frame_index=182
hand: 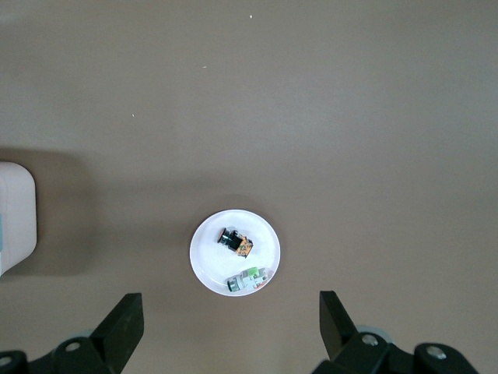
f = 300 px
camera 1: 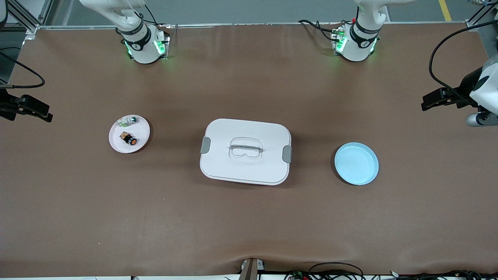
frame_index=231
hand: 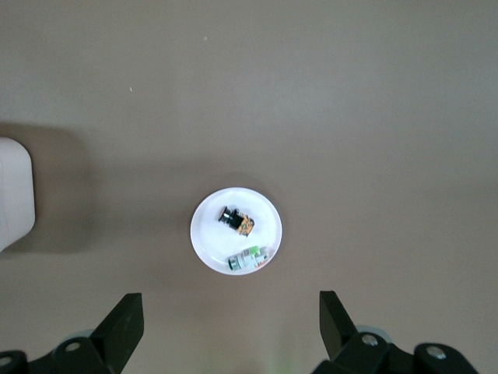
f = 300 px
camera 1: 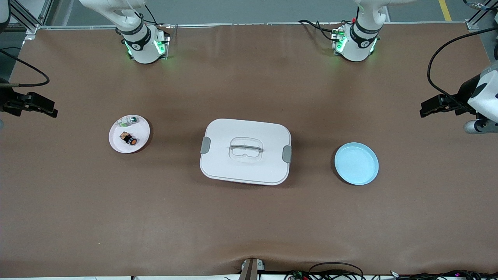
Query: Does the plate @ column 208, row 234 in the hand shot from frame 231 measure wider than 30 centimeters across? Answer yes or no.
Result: no
